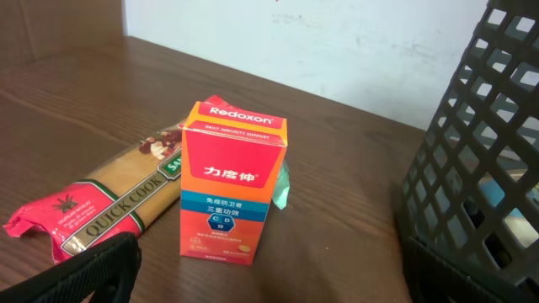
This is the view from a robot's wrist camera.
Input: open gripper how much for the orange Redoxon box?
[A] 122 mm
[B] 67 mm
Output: B
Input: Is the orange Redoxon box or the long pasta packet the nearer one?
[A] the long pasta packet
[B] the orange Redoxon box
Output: B
